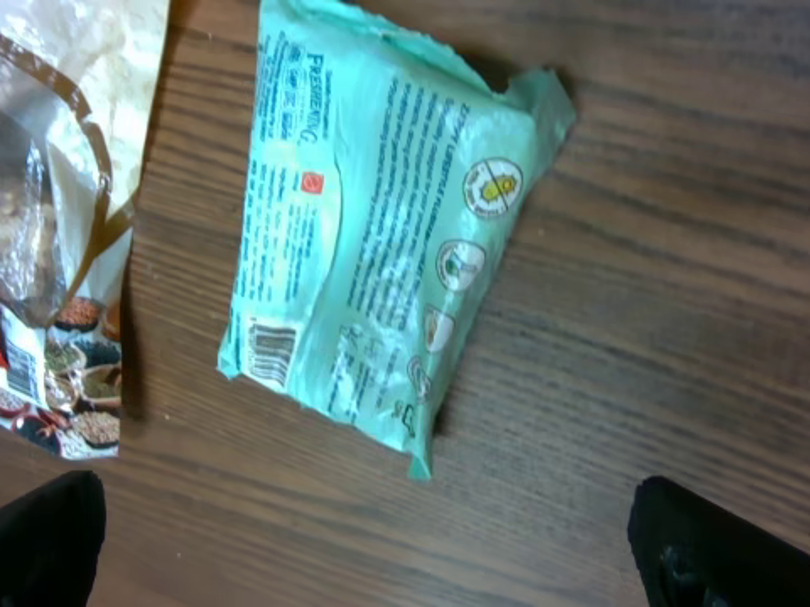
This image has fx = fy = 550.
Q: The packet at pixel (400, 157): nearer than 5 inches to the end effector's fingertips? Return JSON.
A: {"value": true}
